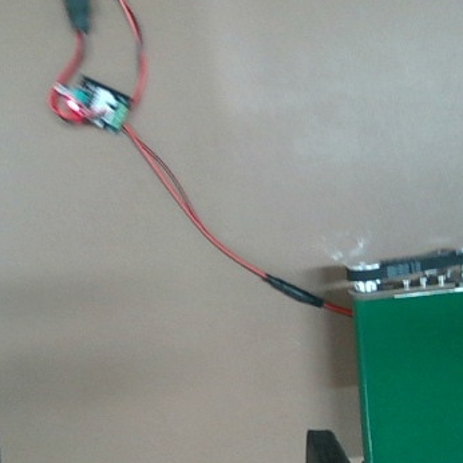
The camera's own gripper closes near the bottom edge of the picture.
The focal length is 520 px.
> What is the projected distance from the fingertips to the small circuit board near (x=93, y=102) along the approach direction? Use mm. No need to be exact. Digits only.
307
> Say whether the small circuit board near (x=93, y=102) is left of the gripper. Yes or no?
Yes
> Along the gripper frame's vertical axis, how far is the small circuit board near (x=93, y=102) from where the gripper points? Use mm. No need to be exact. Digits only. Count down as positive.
-164
